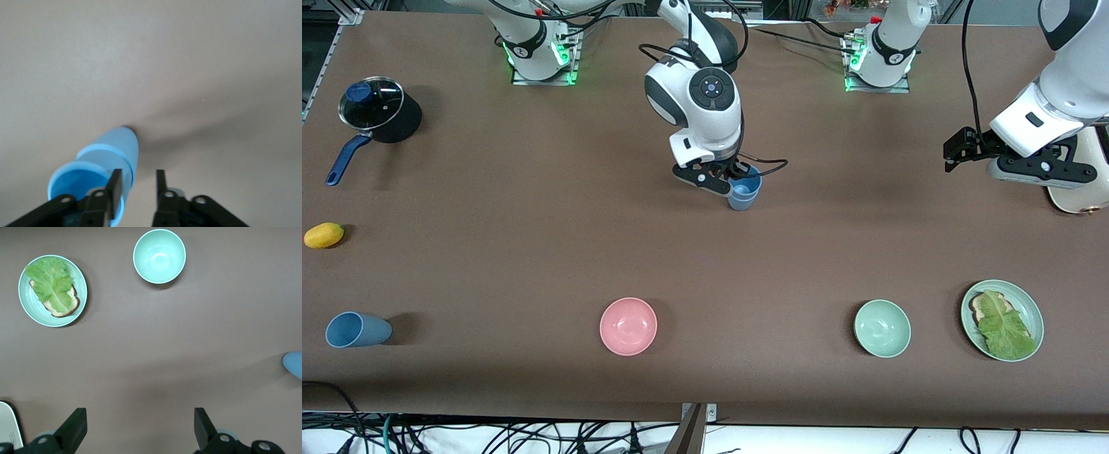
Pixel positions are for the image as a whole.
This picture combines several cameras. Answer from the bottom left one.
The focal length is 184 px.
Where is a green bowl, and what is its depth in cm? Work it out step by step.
Position in the image: (160, 256)
Edges: (132, 256), (186, 256)
Size in pixels = 186 − 132 = 54 px
True size ≈ 13.6 cm
Depth = focal length × true size ÷ size in pixels = 184 × 13.6 ÷ 54 = 46.3 cm
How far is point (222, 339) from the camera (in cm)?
52.7
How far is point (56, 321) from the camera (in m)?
0.530
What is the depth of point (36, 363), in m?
0.559
